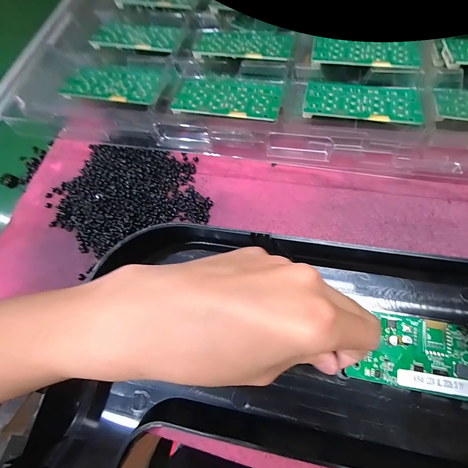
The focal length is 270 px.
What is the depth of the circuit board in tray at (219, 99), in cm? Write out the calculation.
Edge pixels: (176, 92), (279, 102)
Actual span ≈ 9.5 cm
Apparent span = √((279 - 176)² + (102 - 92)²) = 103 px
Distance from the camera = focal length × actual span / apparent span = 270 × 9.5 / 103 = 24.9 cm
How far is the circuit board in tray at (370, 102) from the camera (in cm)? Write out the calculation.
Edge pixels: (304, 98), (422, 108)
Actual span ≈ 10.1 cm
Apparent span = √((422 - 304)² + (108 - 98)²) = 118 px
Distance from the camera = focal length × actual span / apparent span = 270 × 10.1 / 118 = 23.1 cm
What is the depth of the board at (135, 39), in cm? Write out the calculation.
Edge pixels: (90, 36), (180, 42)
Actual span ≈ 9.4 cm
Apparent span = √((180 - 90)² + (42 - 36)²) = 90 px
Distance from the camera = focal length × actual span / apparent span = 270 × 9.4 / 90 = 28.2 cm
